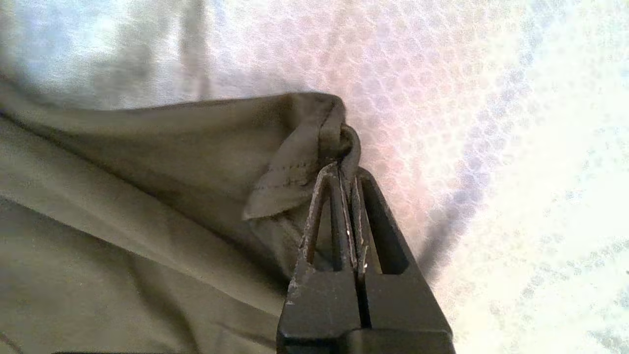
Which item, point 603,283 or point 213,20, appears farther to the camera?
point 603,283

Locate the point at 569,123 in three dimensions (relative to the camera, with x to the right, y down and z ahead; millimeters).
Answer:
(126, -27, 154)

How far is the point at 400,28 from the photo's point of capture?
0.443ft

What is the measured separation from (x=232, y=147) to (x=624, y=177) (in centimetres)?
20.1

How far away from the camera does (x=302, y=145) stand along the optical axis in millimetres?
126

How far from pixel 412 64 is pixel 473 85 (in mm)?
32

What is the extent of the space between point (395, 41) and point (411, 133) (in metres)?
0.042

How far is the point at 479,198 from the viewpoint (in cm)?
15.8

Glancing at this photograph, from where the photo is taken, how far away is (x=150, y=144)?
0.127 m

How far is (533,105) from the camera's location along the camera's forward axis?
0.490 ft

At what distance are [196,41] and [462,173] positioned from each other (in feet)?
0.444

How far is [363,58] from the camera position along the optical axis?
0.448 ft

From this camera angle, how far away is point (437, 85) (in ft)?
0.468

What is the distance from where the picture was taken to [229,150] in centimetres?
13.2

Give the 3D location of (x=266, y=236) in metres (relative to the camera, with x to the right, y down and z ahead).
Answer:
(-0.021, 0.025, 0.136)

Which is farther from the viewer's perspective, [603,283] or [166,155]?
[603,283]

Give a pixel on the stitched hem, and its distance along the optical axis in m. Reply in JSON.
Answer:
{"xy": [290, 171], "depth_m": 0.128}
